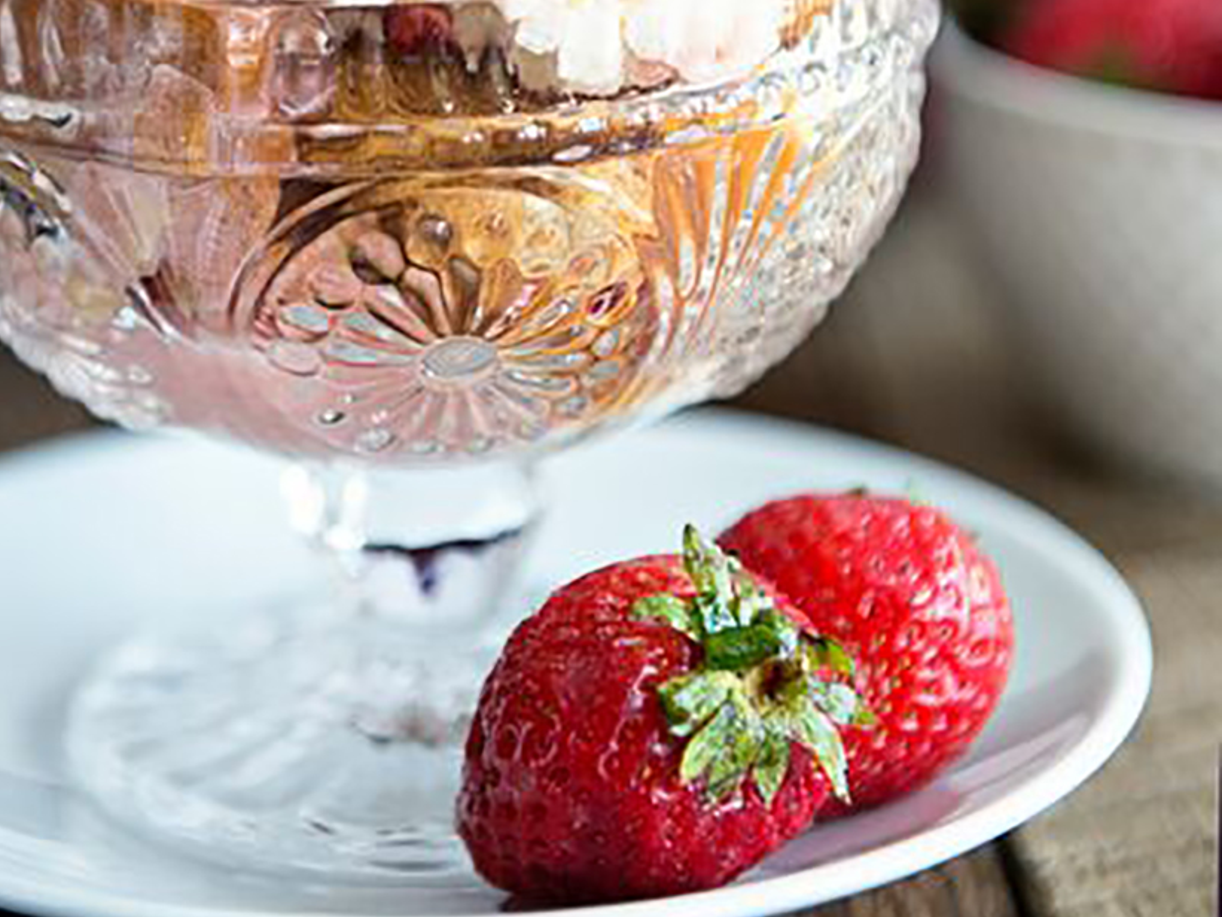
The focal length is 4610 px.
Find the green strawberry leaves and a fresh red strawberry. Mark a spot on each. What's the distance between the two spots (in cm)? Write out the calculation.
Green strawberry leaves: pixel (750, 684), depth ≈ 42.3 cm
Fresh red strawberry: pixel (652, 733), depth ≈ 42.0 cm
Gap in the image plane ≈ 1.0 cm
Depth gap = 42.3 - 42.0 = 0.3 cm
Total distance = √(gap in the image plane² + depth gap²) = √(1.0² + 0.3²) = 1.0 cm
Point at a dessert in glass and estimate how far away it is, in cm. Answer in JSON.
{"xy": [395, 93], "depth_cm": 43.1}
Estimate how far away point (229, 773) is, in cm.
48.6
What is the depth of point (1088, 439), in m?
0.591
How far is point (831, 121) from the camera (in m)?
0.454
